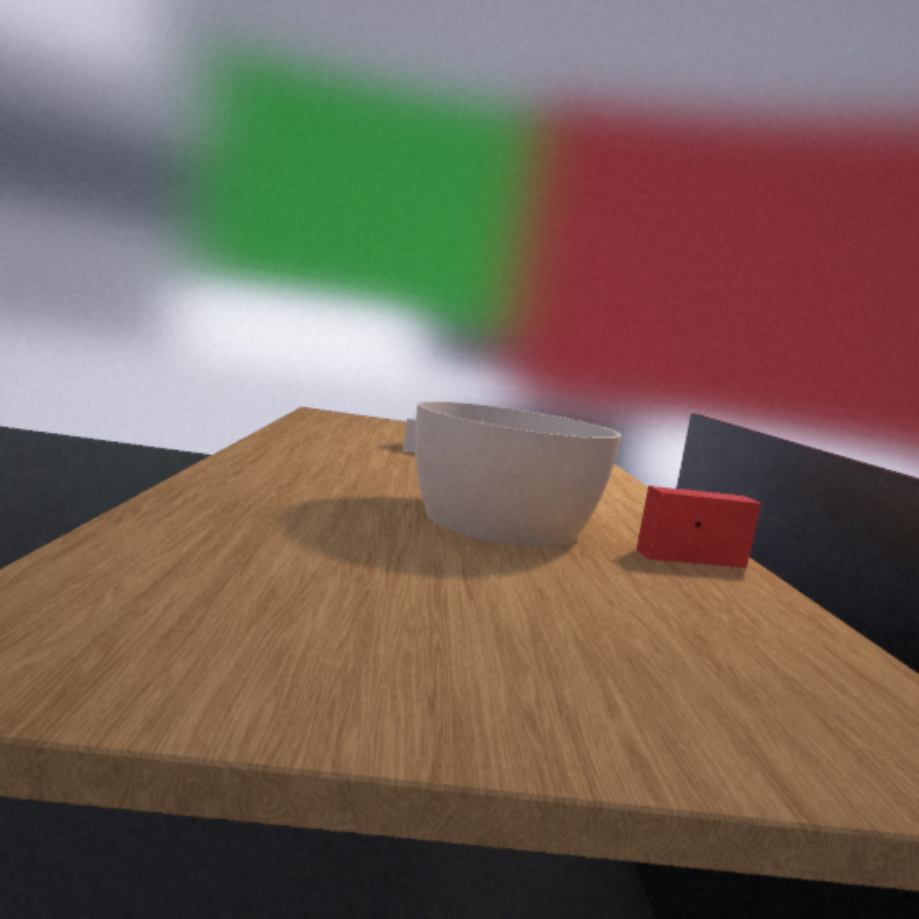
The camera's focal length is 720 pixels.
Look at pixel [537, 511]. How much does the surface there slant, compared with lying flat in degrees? About 73 degrees.
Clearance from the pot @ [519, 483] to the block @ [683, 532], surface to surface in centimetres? About 4.3 cm.
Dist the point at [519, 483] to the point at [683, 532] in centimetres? About 20.0 cm.
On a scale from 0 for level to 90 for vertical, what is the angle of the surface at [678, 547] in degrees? About 90 degrees.
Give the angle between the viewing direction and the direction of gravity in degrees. About 81 degrees.
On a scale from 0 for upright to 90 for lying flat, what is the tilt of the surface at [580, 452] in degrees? About 3 degrees.
